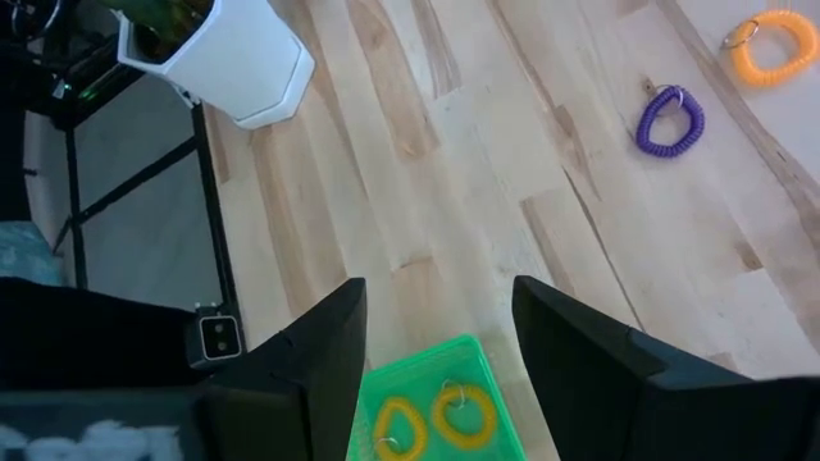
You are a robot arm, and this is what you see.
1. For the white pot at (244, 64) to end up at the green tray at (411, 378), does it shift right or left?
right
2. So in this frame, is the orange keychain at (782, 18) off to the left or the right of the gripper?
right
3. Which side of the yellow coil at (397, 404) are the gripper jaws on in the image, right or left?
right
